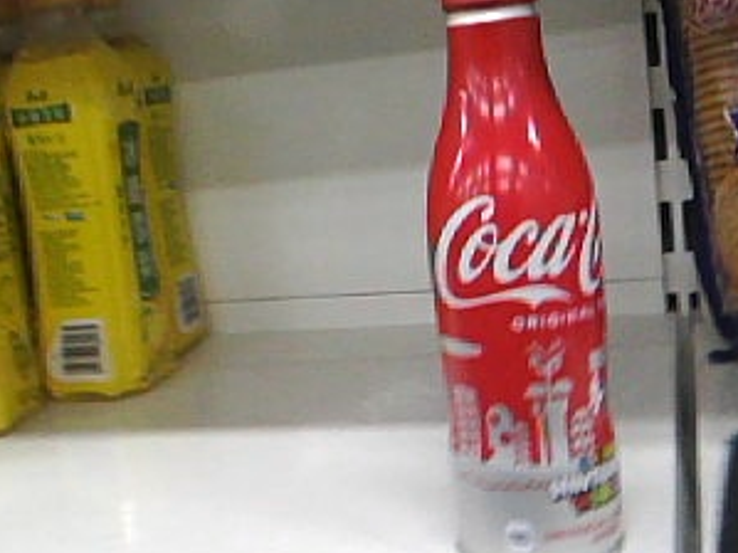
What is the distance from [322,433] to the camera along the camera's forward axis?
0.529 m

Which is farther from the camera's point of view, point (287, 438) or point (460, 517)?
point (287, 438)

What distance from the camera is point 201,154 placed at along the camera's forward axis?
27.86 inches

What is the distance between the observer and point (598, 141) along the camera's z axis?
2.130 ft

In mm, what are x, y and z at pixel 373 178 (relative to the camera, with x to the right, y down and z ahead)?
(3, -55, 686)

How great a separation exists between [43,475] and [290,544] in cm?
14.9

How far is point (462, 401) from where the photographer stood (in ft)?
1.220

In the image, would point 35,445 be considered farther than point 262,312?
No

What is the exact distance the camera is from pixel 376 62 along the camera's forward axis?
672 mm

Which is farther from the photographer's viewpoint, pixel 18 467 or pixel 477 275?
pixel 18 467

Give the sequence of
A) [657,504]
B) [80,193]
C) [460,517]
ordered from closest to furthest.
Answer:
[460,517], [657,504], [80,193]

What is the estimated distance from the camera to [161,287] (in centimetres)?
64.2

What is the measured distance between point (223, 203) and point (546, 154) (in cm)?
38.1

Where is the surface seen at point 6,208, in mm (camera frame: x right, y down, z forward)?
(-175, -33, 585)

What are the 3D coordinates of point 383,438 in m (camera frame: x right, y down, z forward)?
(0.006, 0.067, 0.513)

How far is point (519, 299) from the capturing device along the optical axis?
0.354 metres

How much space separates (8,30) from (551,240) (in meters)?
0.409

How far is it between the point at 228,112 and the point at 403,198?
11.4 centimetres

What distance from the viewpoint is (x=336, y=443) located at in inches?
20.19

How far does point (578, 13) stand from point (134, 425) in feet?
1.016

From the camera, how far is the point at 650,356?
1.907ft

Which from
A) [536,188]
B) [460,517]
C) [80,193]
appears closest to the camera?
[536,188]

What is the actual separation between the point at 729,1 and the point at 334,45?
220 millimetres
